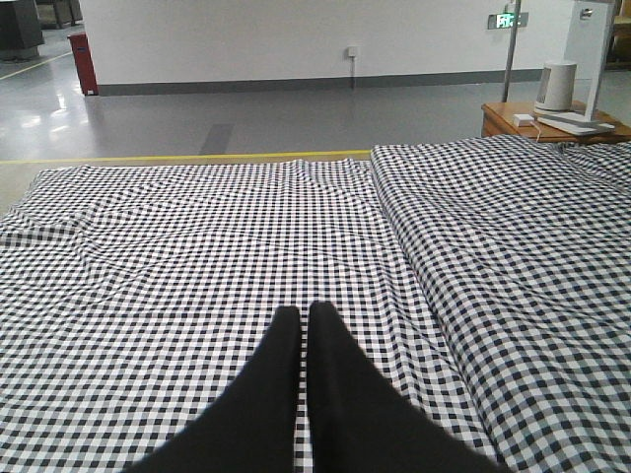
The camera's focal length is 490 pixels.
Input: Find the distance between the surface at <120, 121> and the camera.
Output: 390.3cm
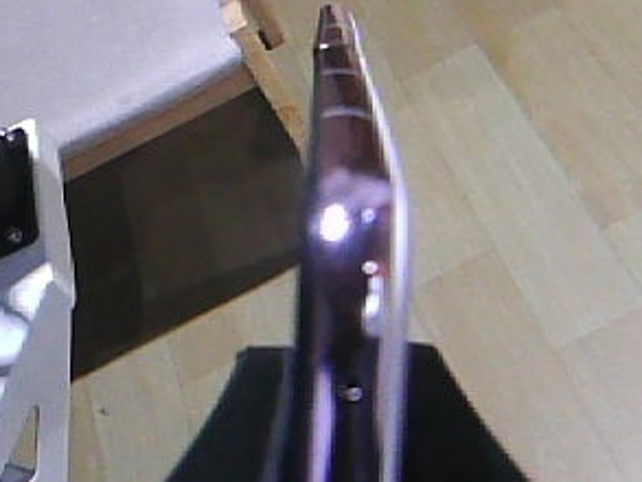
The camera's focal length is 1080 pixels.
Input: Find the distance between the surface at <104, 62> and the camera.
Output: 115.3cm
